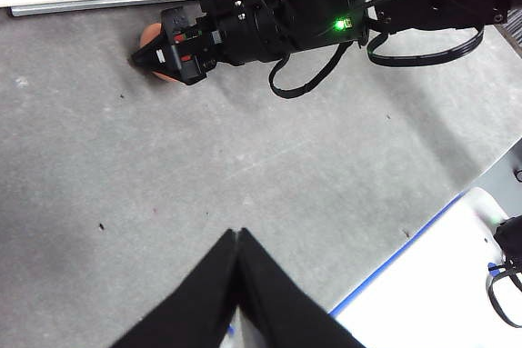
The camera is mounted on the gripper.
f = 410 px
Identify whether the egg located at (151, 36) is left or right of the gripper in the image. Left, as far as I can tell.
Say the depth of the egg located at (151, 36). It's about 15.2 inches away.
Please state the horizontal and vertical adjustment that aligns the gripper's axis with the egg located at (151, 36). Move 3.2 inches left and 1.1 inches up.
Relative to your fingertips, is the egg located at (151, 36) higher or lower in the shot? The egg located at (151, 36) is higher in the shot.
